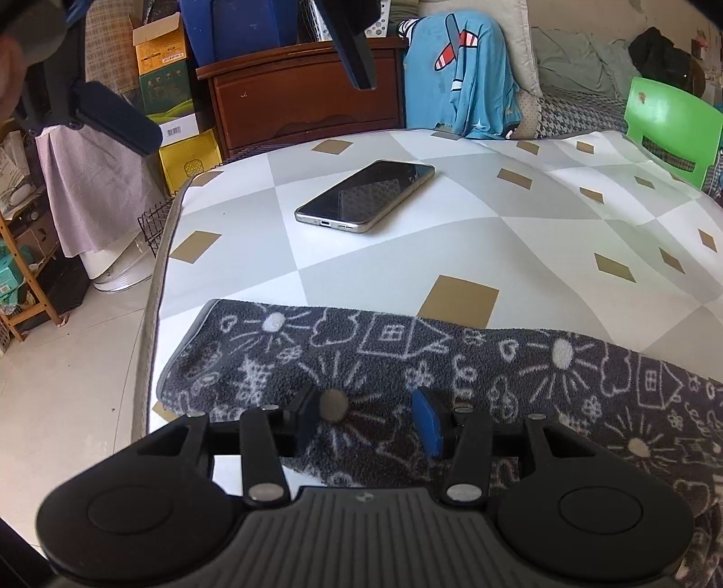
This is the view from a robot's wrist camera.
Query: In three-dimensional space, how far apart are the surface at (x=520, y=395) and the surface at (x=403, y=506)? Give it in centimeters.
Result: 12.9 cm.
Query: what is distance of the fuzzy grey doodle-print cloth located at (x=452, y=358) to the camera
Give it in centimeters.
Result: 17.0 cm.
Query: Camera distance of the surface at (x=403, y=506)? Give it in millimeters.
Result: 54 mm.
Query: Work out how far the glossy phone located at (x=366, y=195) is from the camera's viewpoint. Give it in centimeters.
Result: 30.8 cm.
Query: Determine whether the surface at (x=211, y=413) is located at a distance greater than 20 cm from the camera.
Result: No.
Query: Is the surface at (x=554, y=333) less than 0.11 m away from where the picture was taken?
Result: No.
